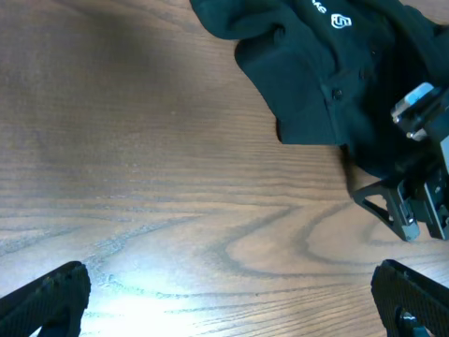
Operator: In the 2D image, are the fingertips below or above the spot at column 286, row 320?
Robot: above
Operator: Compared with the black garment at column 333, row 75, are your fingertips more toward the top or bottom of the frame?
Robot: bottom
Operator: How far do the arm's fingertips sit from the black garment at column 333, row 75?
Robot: 28.6 cm
